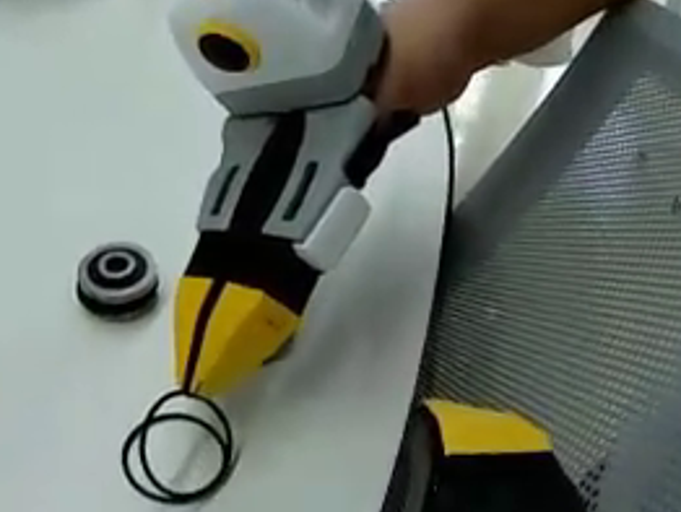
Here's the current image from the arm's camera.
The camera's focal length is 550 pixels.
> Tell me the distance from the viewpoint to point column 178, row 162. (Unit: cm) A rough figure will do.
38 cm
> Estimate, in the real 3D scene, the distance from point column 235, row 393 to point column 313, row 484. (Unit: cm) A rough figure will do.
6 cm
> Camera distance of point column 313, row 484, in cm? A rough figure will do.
22 cm
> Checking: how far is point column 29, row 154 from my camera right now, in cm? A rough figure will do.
36 cm
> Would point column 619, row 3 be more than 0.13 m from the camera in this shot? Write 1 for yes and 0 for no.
1
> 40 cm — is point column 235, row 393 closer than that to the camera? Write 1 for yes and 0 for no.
1
